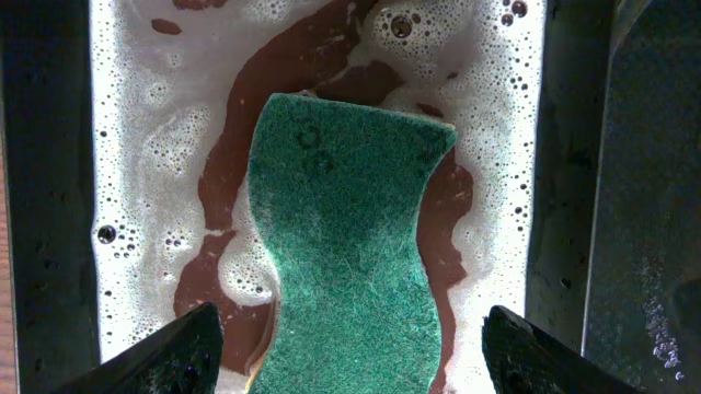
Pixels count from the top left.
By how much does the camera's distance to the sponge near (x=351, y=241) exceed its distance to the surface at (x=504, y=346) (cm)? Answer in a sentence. It's 4.0 cm deeper.
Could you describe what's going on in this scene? A green, wavy-edged piece that looks like a sponge lies among white suds and bubbles on a reddish-brown surface. Dark edges run along both sides, and two dark gripper fingertips reach in from the bottom.
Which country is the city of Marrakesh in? Morocco
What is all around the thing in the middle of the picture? The green piece is surrounded by white, bubbly suds over a reddish-brown surface.
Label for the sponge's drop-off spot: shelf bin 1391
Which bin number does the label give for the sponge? The label gives bin number 1391.
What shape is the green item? Long, with wavy, curving sides
